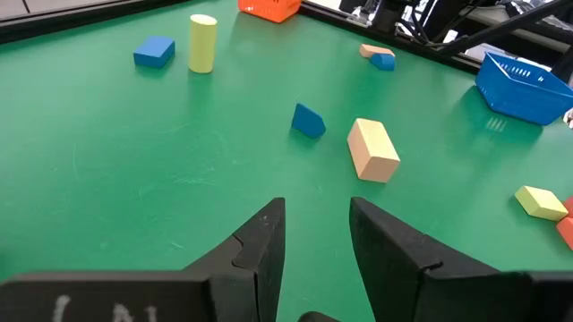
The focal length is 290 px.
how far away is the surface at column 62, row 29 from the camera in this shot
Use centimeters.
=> 36.9 centimeters
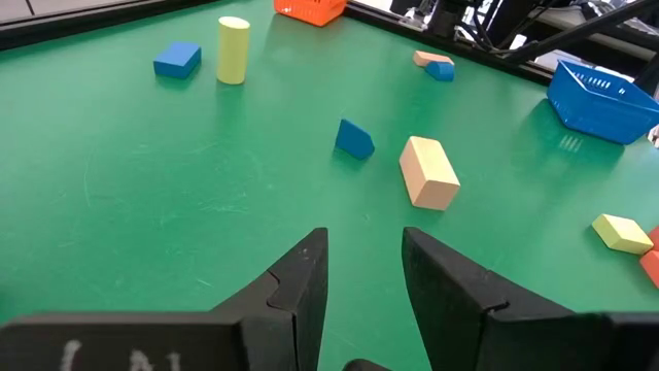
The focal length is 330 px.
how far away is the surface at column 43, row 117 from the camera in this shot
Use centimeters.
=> 25.2 centimeters
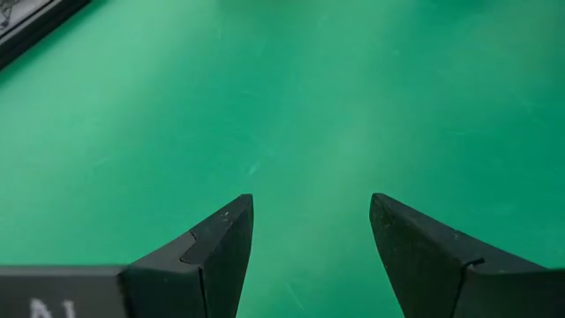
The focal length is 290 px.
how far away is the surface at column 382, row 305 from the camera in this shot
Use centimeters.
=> 16.5 centimeters
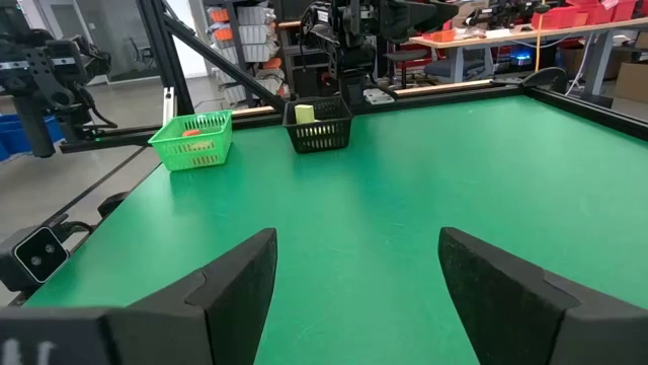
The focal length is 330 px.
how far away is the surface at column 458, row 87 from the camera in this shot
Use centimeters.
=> 73.6 centimeters
